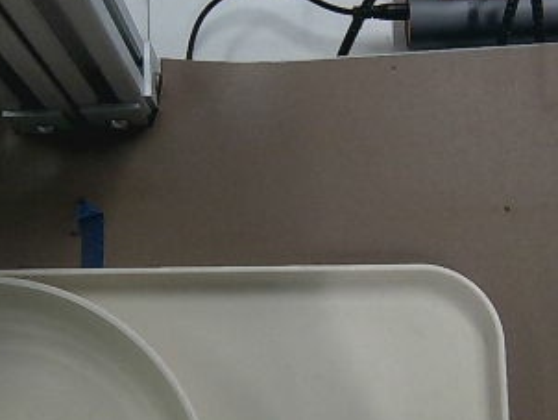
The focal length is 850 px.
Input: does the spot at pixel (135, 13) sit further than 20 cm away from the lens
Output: yes
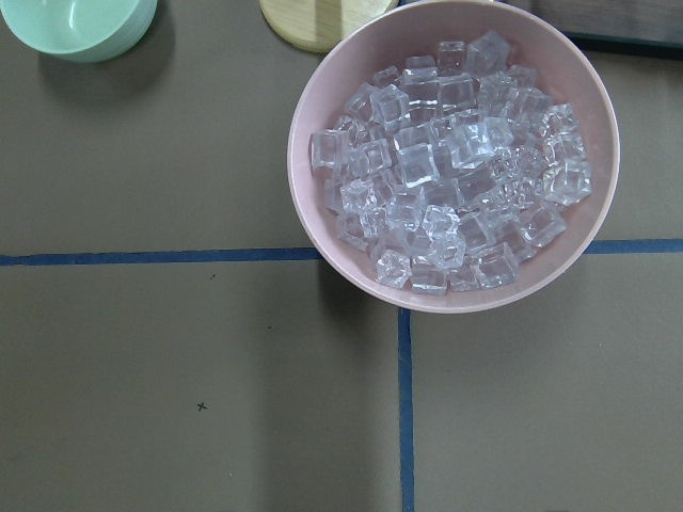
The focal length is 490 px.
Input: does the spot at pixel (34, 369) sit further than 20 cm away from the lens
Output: yes
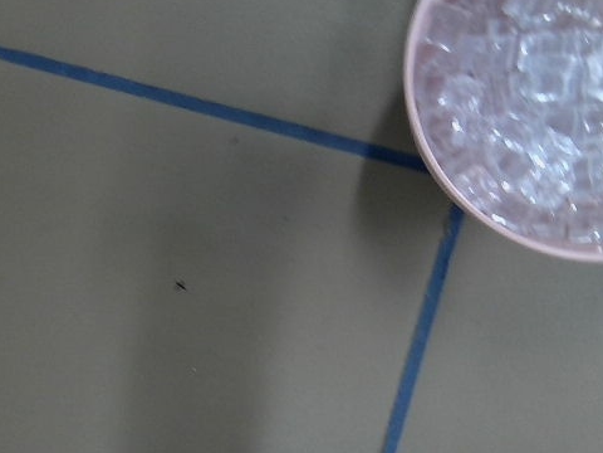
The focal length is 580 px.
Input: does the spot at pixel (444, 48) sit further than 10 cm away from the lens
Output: yes
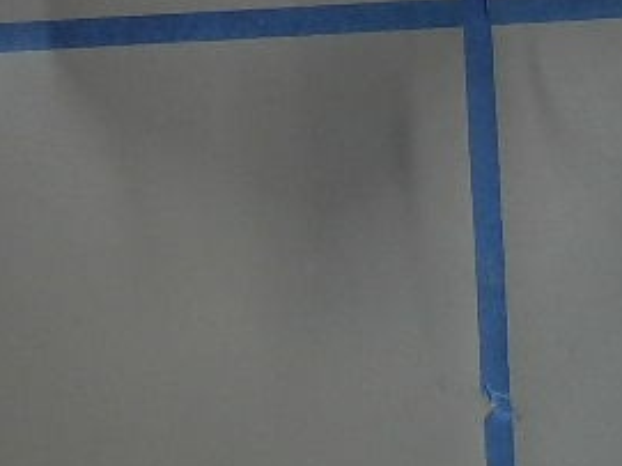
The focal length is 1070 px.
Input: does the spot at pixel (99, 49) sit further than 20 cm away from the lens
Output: yes
